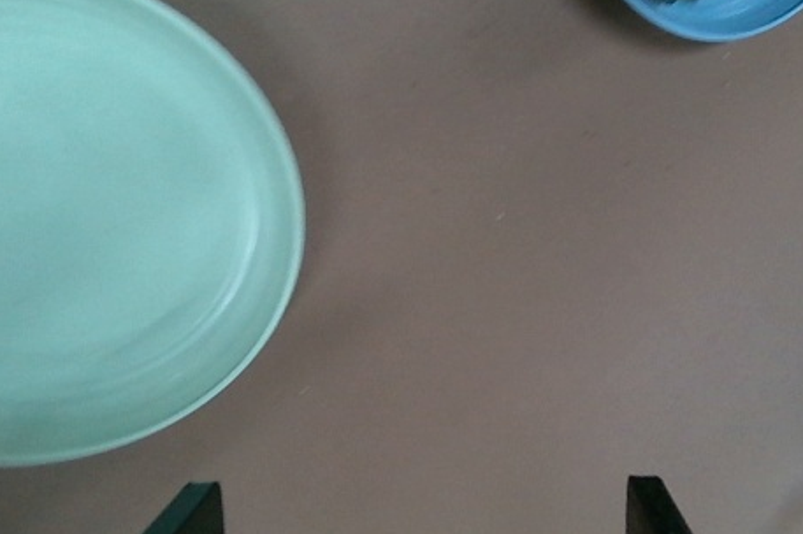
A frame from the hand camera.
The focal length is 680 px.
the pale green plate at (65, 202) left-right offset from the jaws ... Left: 150 mm.
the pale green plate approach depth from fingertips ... 108 mm.
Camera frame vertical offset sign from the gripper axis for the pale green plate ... Up.
